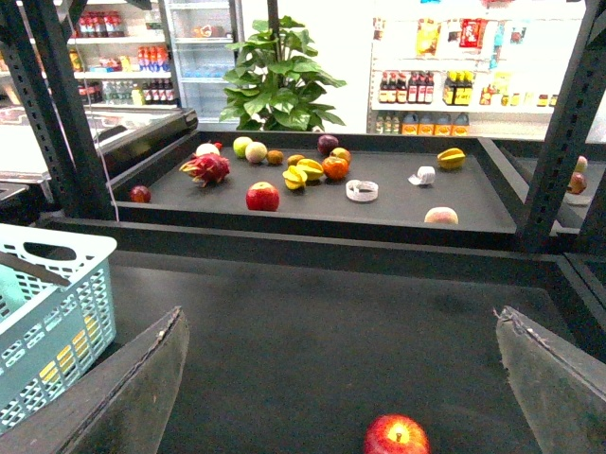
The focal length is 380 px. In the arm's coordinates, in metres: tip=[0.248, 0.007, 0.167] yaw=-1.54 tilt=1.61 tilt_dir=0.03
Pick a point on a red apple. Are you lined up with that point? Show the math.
Red apple: pixel (397, 436)
Spot straight below the gripper: below the image
Gap right in the image ≈ 0.094 m
Gap up in the image ≈ 0.209 m
Image right, in the arm's axes = (cos(yaw), sin(yaw)) = (cos(-1.54), sin(-1.54)) = (0.031, -1.000)
Image up, in the arm's axes = (-sin(yaw), cos(yaw)) = (1.000, 0.031)
Move = gap right × image right + gap up × image up = 0.094 × (0.031, -1.000) + 0.209 × (1.000, 0.031) = (0.212, -0.088) m
New position = tip + move = (0.248, 0.007) + (0.212, -0.088) = (0.460, -0.081) m
Distance to move = √(0.212² + (-0.088)²) = 0.230 m
Lined up (within 0.02 m)? 0.230 ≥ 0.02, so no
